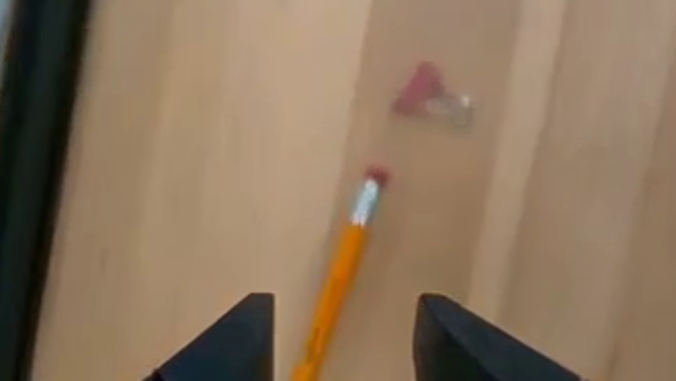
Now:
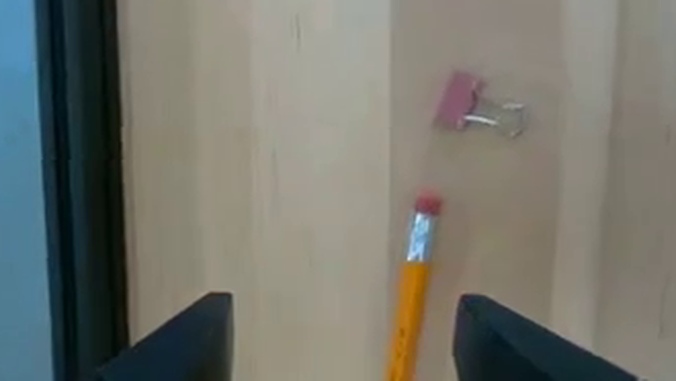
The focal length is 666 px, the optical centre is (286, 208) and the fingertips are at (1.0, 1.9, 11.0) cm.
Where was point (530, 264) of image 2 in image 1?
[457, 242]
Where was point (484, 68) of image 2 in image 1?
[446, 62]
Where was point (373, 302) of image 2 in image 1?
[310, 260]
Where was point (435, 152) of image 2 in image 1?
[391, 132]
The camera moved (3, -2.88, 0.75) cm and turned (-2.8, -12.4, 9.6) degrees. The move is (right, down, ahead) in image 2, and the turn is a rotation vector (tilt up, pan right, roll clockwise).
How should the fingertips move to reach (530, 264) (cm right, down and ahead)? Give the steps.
In image 1: (457, 242)
Lens distortion: small
Without the rotation = (457, 242) rotated by (2.8, 12.4, -9.6) degrees = (623, 167)
Parallax in y = 167 − 264 = -97 px
Pixels from centre = 167 − 208 = -41 px
Depth = (focal length × move down − pixels from centre × move ahead) ÷ parallax = (666 × (-2.88) − (-41) × 0.75) ÷ (-97) = (-1918.08 − (-30.75)) ÷ (-97) = -1887.33 ÷ (-97) = 19.5 cm
Right of the camera = (x − centre x) × depth ÷ focal length = (530 − 286) × 19.5 ÷ 666 = 7.1 cm
Down from the camera = (y − centre y) × depth ÷ focal length = (264 − 208) × 19.5 ÷ 666 = 1.6 cm
Offset = (right, down, depth) − fingertips = (7.1, 1.6, 19.5) − (1.0, 1.9, 11.0) = (6.1, -0.3, 8.5) cm
Between the fingers? no
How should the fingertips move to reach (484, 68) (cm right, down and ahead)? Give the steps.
In image 1: (446, 62)
Lens distortion: small
Without the rotation = (446, 62) rotated by (2.8, 12.4, -9.6) degrees = (579, -25)
Parallax in x = 579 − 484 = 95 px
Pixels from centre = 579 − 286 = 293 px
Depth = (focal length × move right − pixels from centre × move ahead) ÷ parallax = (666 × 3 − 293 × 0.75) ÷ 95 = (1998 − 219.75) ÷ 95 = 1778.25 ÷ 95 = 18.7 cm
Right of the camera = (x − centre x) × depth ÷ focal length = (484 − 286) × 18.7 ÷ 666 = 5.6 cm
Down from the camera = (y − centre y) × depth ÷ focal length = (68 − 208) × 18.7 ÷ 666 = -3.9 cm
Offset = (right, down, depth) − fingertips = (5.6, -3.9, 18.7) − (1.0, 1.9, 11.0) = (4.6, -5.8, 7.7) cm
Between the fingers? no
